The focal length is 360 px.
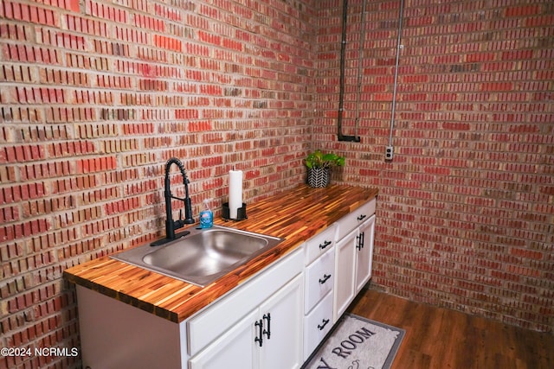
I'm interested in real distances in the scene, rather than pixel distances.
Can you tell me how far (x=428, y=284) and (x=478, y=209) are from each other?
2.37ft

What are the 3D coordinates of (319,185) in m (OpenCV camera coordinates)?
(0.36, 0.01, 3.04)

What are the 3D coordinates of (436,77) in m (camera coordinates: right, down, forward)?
(1.17, -0.79, 2.68)

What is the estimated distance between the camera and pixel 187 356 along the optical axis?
1214 mm

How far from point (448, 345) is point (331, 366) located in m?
0.86

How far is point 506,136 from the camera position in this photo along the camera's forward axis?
252 cm

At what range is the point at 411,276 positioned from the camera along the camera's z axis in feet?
9.81

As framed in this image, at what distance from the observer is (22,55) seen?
121 centimetres

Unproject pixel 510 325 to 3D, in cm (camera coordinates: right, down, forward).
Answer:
(174, 105, 271)

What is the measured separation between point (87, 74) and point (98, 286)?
2.64 ft

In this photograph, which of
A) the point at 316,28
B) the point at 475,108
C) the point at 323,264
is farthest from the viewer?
the point at 316,28

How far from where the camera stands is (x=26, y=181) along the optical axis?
4.15 feet

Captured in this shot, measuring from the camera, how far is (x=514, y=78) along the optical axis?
96.7 inches

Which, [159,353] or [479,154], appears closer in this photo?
[159,353]

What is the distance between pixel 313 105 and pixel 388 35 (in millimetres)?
800

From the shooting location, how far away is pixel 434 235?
112 inches

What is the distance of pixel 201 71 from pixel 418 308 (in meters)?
2.42

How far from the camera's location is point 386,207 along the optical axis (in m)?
3.01

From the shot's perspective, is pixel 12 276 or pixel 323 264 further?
pixel 323 264

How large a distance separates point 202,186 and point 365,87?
1652 mm

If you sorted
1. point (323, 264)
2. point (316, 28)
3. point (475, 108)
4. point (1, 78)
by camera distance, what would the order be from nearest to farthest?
point (1, 78) → point (323, 264) → point (475, 108) → point (316, 28)

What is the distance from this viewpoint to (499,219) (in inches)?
104

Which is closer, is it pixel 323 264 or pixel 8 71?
pixel 8 71
